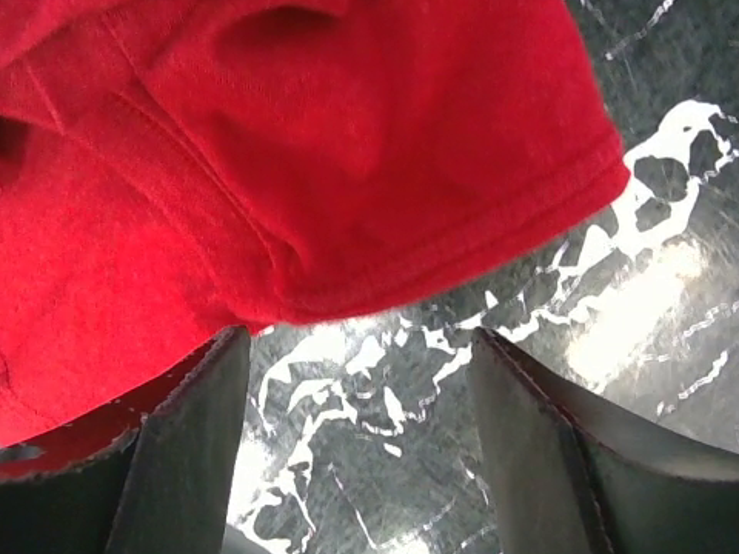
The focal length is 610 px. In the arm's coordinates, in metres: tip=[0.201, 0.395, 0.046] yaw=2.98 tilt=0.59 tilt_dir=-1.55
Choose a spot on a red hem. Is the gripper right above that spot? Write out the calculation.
Red hem: at (268, 296)
Spot straight below the gripper: (362, 322)
Error right in the image ≈ -0.028 m
Error up in the image ≈ 0.004 m
Image right, in the arm's axes = (cos(yaw), sin(yaw)) = (cos(2.98), sin(2.98)) = (-0.987, 0.161)
Image up, in the arm's axes = (-sin(yaw), cos(yaw)) = (-0.161, -0.987)
Move = error right × image right + error up × image up = -0.028 × (-0.987, 0.161) + 0.004 × (-0.161, -0.987) = (0.027, -0.008) m
Goal = tip + move = (0.201, 0.395) + (0.027, -0.008) = (0.228, 0.387) m
Distance to move = √(0.027² + (-0.008)²) = 0.028 m
Lined up (within 0.02 m)? 0.028 ≥ 0.02, so no
